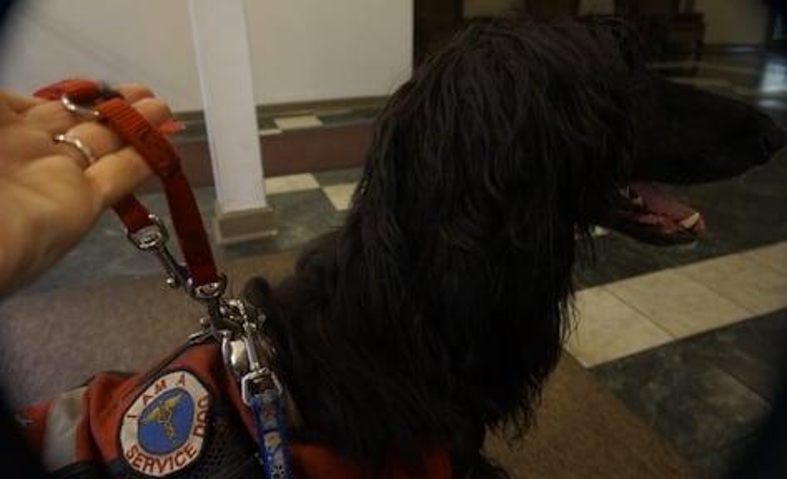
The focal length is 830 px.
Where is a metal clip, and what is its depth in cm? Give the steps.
Location: (160, 250)
Endpoints: (145, 227), (183, 285)
Span in the image = √((183 - 145)² + (285 - 227)²) = 69 px
Physical span ≈ 5.4 cm
Distance from the camera = focal length · physical span / span in the image = 830 · 5.4 / 69 = 65.0 cm
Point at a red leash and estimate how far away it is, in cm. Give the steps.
Location: (170, 178)
Endpoints: (85, 80), (217, 298)
Span in the image = √((217 - 85)² + (298 - 80)²) = 255 px
Physical span ≈ 19.8 cm
Distance from the camera = focal length · physical span / span in the image = 830 · 19.8 / 255 = 64.4 cm
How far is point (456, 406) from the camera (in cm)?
67.3
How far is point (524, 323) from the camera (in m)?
0.659
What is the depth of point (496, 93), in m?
0.625
